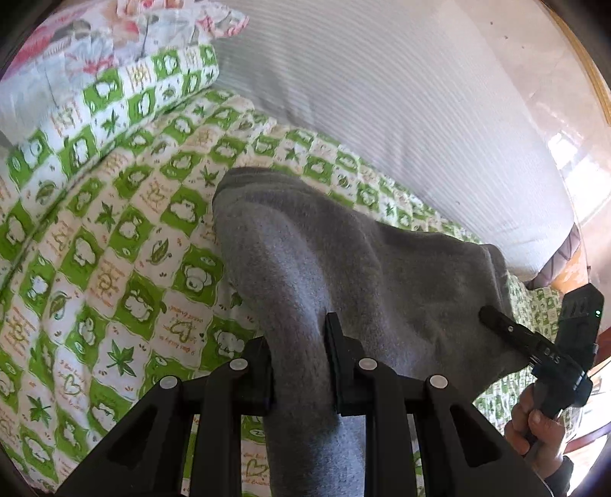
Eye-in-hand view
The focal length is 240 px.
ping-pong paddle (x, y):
No ping-pong paddle in view
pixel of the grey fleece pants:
[344, 264]
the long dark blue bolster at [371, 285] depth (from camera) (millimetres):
No long dark blue bolster in view
